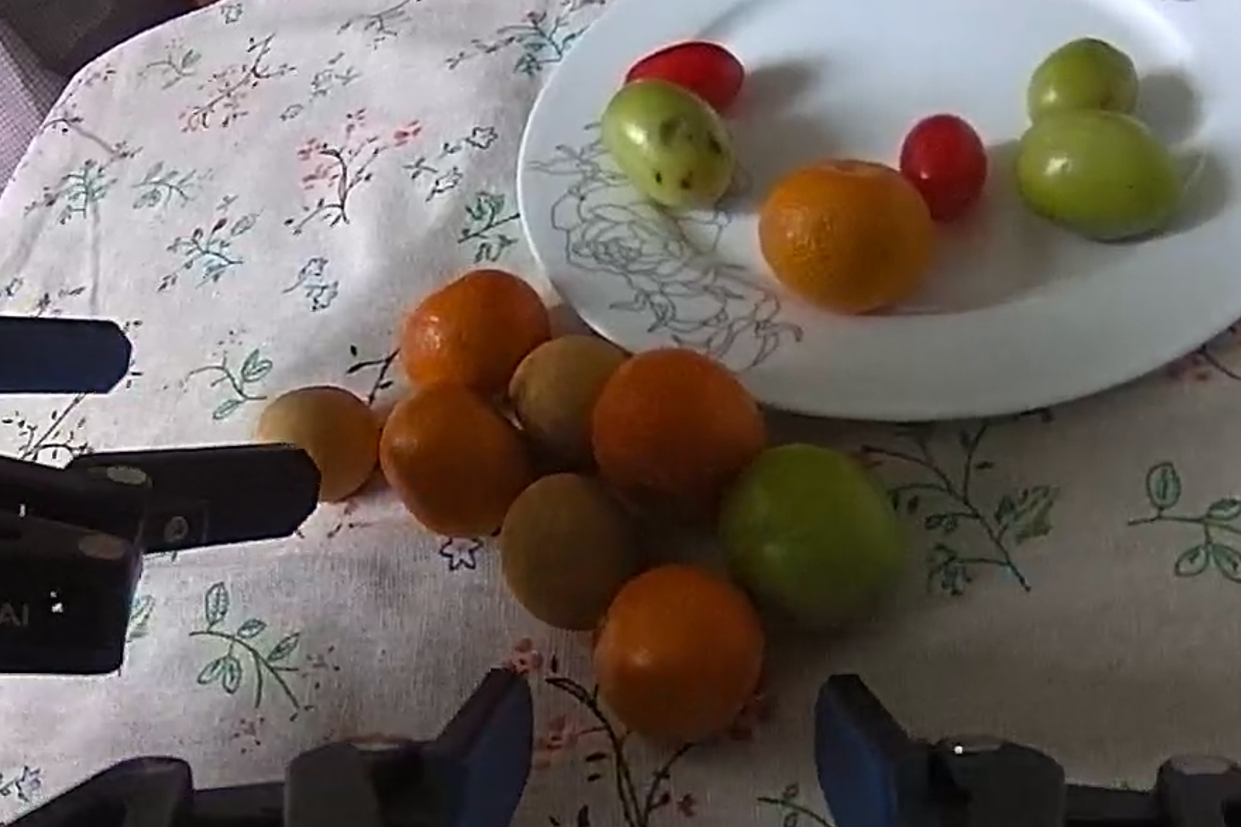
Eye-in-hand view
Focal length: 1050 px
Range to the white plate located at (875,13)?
28 cm
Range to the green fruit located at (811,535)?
17 cm
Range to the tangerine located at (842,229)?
20 cm
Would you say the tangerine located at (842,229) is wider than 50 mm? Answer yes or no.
no
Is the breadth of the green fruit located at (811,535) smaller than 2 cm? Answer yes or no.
no
